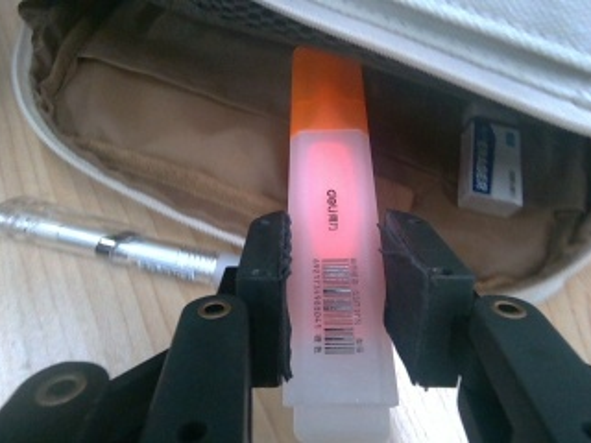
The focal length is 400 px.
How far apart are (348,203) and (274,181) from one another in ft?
0.198

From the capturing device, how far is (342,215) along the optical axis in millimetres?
87

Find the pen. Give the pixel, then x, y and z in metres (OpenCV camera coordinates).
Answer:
[96,242], at (-0.072, 0.008, 0.145)

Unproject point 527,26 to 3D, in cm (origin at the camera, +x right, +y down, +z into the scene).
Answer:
(4.6, -3.8, 7.8)

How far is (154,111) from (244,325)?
11.6 cm

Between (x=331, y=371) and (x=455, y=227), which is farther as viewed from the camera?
(x=455, y=227)

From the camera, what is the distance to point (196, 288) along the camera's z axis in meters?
0.138

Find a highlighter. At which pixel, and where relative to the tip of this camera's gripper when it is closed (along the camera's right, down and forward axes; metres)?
(329, 229), offset (-0.003, -0.005, -0.027)

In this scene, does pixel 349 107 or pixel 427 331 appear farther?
pixel 349 107

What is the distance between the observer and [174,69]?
15.6 centimetres

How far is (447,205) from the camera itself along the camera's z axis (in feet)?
0.458

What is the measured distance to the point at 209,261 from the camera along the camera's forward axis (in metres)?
0.140

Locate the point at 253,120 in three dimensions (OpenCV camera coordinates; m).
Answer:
(-0.016, -0.038, 0.152)

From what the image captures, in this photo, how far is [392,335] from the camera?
0.257ft

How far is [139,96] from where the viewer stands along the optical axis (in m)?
0.154

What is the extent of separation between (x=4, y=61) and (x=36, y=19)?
48 millimetres

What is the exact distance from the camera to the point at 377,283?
0.263 ft

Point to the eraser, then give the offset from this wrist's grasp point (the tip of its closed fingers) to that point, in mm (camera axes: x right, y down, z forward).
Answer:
[490,165], offset (55, -25, 22)

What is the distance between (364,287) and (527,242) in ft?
0.281

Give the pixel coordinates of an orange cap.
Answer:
(329, 87)
